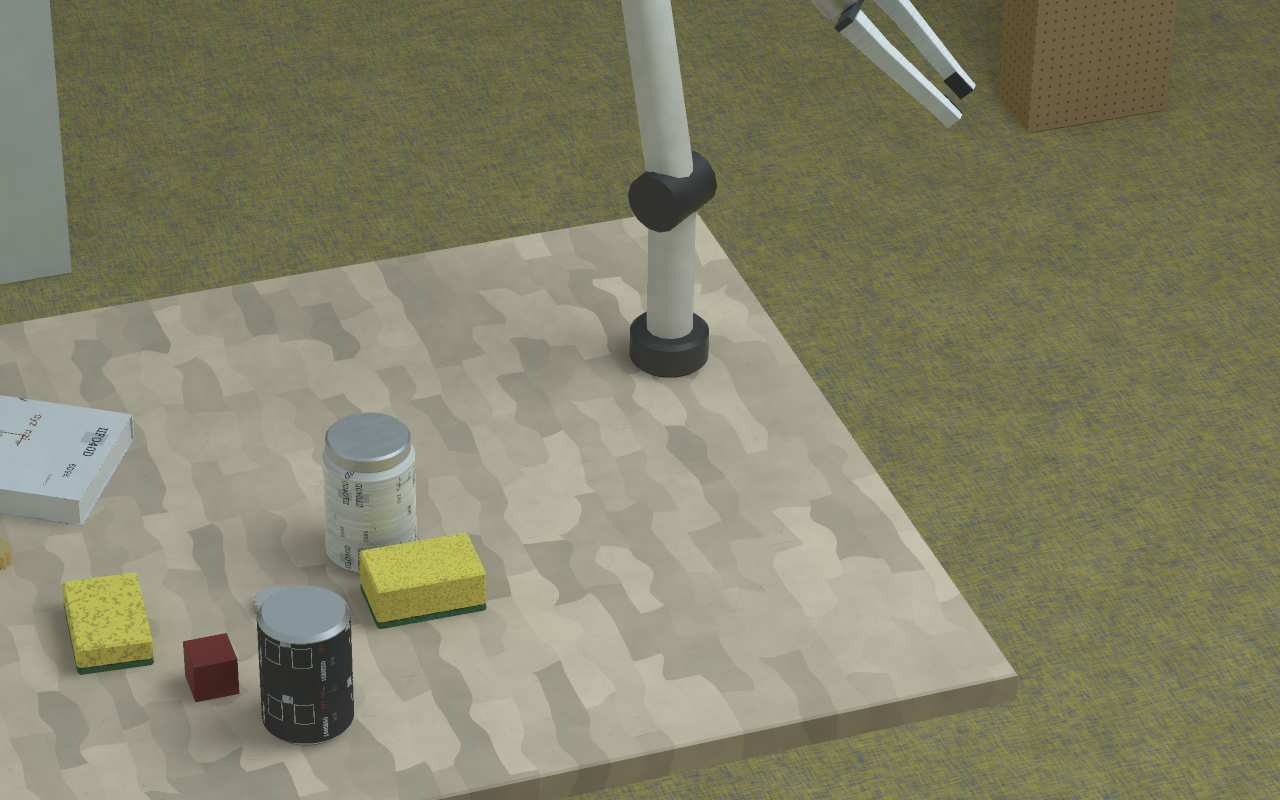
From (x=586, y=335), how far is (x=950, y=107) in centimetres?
53.4

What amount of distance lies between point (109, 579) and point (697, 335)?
618mm

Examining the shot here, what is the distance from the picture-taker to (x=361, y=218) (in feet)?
16.797

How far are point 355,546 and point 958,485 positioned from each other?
1.535m

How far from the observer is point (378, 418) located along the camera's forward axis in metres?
3.230

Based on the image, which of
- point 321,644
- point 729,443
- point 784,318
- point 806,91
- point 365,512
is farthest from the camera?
point 806,91

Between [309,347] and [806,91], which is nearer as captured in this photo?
[309,347]

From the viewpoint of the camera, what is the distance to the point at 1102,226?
201.96 inches

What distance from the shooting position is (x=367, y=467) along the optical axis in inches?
125.36

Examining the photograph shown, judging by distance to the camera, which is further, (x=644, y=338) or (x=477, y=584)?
(x=644, y=338)

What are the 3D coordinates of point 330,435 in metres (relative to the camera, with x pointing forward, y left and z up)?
(3.208, 0.259, -0.030)

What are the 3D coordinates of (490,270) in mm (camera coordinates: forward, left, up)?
(3652, 143, 123)

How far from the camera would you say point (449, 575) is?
318.3 centimetres

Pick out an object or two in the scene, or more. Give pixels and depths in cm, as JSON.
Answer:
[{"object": "cube", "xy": [211, 667], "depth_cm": 308.8}, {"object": "can", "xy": [305, 665], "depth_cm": 301.0}]

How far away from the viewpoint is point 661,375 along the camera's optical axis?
3.499 m

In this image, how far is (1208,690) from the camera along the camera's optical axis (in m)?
4.307

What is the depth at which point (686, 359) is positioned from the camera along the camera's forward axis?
3.492 metres

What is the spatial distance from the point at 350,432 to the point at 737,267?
1868mm
